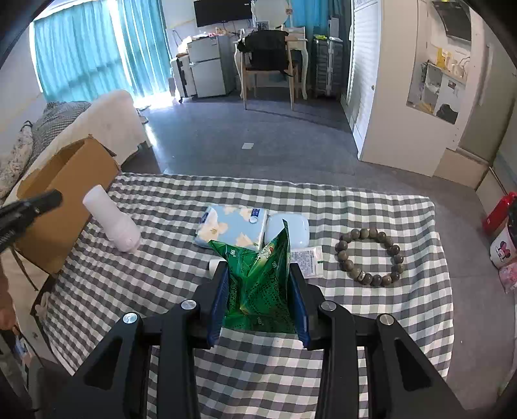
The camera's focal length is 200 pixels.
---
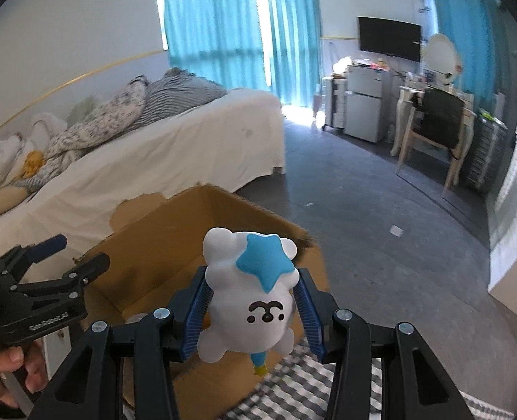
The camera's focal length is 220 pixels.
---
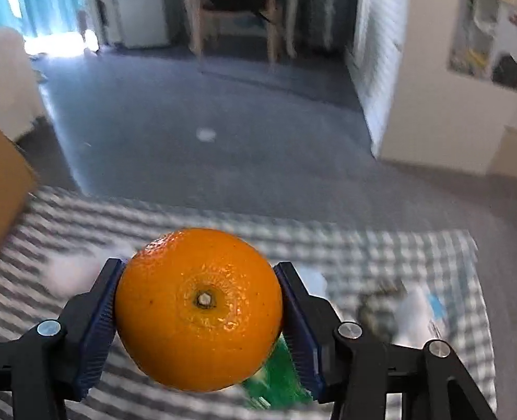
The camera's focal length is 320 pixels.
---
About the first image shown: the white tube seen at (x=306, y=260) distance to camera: 0.19 metres
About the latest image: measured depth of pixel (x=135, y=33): 2.10 metres
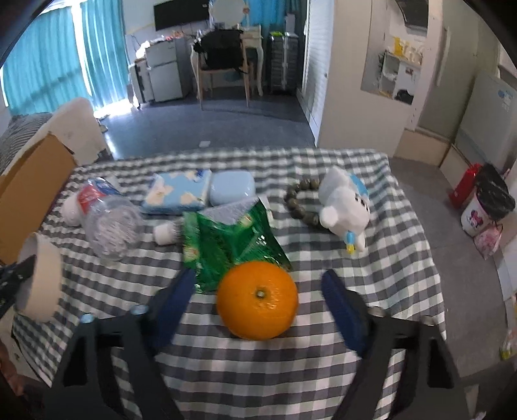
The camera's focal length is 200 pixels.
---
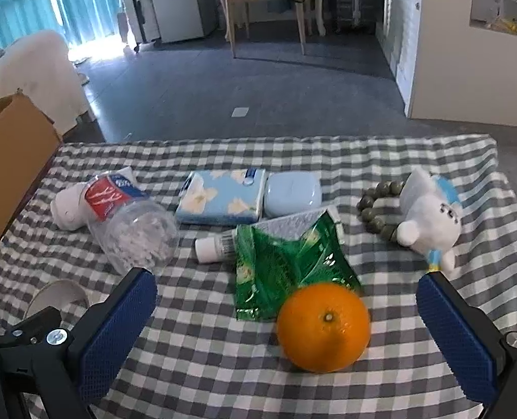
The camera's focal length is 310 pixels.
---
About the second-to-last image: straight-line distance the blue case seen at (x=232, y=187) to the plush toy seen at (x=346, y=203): 0.11 metres
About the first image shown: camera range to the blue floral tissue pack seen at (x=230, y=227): 0.22 metres
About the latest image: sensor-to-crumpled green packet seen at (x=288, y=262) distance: 0.21 metres
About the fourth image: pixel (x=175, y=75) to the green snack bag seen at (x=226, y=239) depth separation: 1.57 metres
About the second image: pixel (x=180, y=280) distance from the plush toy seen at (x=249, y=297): 0.35 metres
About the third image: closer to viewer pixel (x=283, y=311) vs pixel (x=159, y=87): Pixel (x=283, y=311)
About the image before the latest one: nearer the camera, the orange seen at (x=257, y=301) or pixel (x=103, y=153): The orange seen at (x=257, y=301)
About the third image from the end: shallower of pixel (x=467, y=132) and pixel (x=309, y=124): Pixel (x=467, y=132)
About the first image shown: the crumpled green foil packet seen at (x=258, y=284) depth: 0.10 metres
